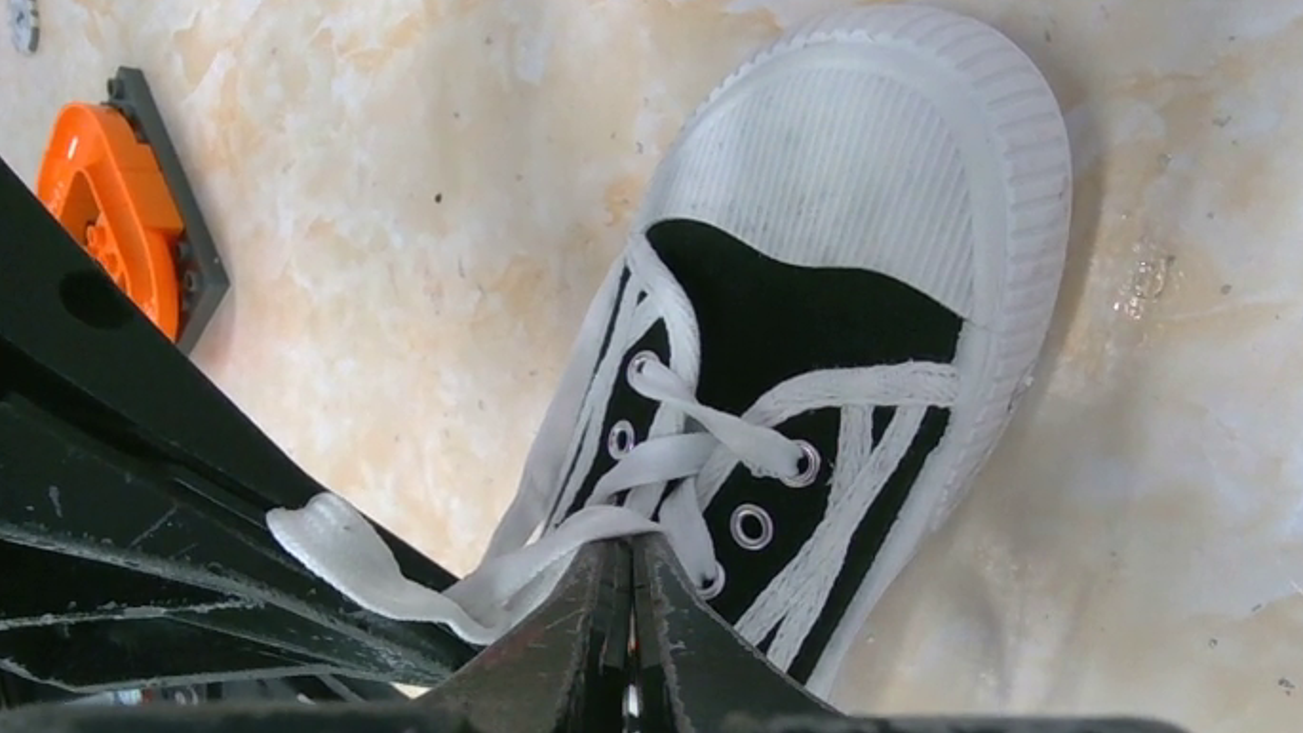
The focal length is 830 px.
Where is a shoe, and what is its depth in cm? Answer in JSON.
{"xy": [815, 324], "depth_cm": 15.3}
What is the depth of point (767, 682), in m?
0.08
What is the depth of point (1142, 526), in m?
0.16
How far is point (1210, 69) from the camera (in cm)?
14.7
